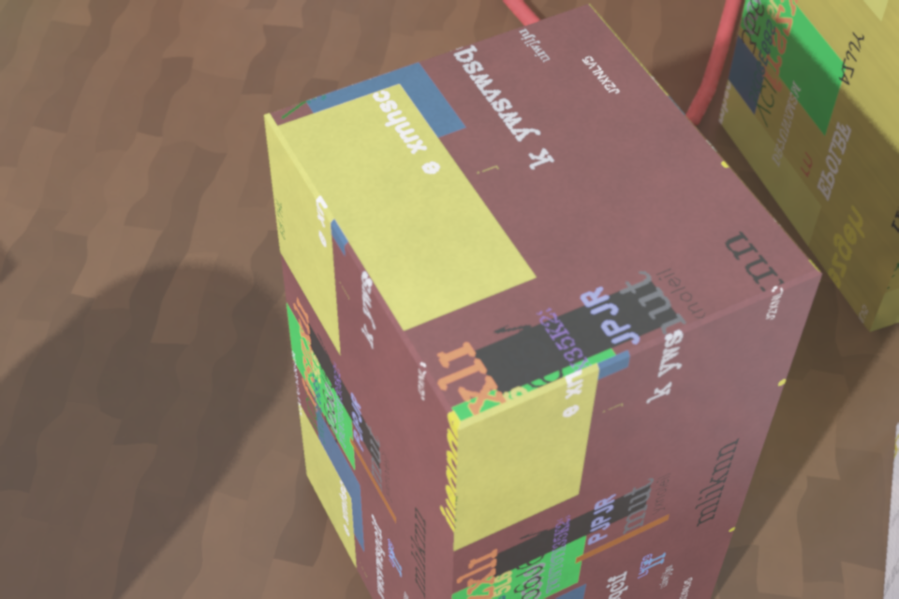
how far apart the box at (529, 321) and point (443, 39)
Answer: 25 centimetres.
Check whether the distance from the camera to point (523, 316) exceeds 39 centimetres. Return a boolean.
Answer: False
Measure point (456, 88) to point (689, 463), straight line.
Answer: 8 centimetres.
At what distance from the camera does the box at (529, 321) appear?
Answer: 24 centimetres.
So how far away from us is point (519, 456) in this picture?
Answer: 25 centimetres.
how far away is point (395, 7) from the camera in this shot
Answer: 48 centimetres.
